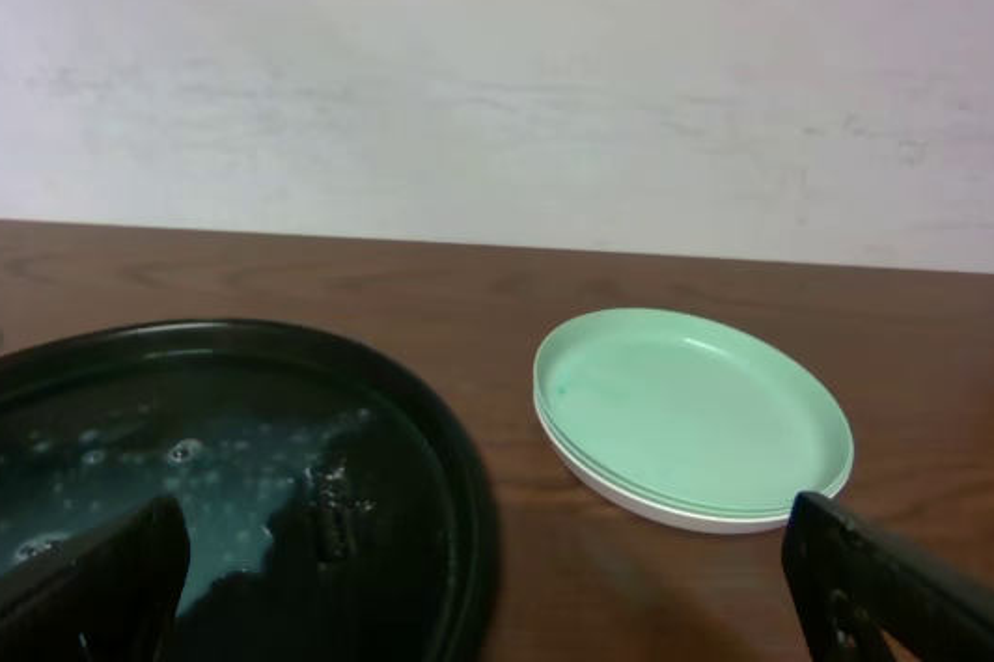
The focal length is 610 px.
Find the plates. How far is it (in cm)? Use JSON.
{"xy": [689, 411], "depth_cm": 38.2}
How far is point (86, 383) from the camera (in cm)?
39.0
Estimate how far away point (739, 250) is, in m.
0.603
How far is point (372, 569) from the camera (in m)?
0.281
